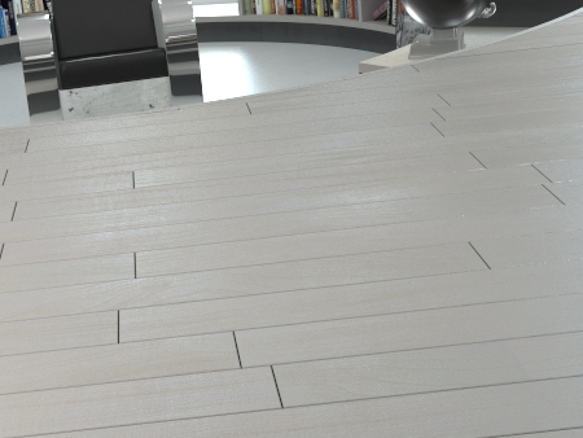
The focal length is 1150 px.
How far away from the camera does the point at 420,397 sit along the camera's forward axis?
1.69 meters

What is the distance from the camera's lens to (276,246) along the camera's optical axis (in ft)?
7.38

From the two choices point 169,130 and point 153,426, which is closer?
point 153,426

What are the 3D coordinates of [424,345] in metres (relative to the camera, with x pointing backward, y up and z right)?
(-1.84, -0.19, 0.20)

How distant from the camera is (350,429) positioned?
162 cm

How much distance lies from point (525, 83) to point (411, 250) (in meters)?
1.21

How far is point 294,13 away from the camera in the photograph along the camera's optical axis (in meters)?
7.22

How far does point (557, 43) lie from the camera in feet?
12.0

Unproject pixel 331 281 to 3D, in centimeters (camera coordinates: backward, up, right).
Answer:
(-208, -11, 7)

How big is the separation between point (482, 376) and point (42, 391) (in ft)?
2.15

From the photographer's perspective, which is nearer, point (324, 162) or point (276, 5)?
point (324, 162)

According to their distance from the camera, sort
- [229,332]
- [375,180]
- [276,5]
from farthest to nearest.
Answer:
[276,5] > [375,180] > [229,332]

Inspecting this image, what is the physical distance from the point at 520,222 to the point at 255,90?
4.01m

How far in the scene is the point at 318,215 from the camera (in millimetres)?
2394

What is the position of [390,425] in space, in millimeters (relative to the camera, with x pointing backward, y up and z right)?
(-1627, -279, 131)

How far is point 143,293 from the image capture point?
2082 millimetres

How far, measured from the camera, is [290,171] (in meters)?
2.67

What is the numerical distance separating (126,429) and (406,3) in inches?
115

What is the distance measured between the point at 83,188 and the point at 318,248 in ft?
2.28

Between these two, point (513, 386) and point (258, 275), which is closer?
point (513, 386)

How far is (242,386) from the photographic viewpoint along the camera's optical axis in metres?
1.75

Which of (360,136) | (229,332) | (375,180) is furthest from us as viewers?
(360,136)

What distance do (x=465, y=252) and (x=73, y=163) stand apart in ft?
3.64
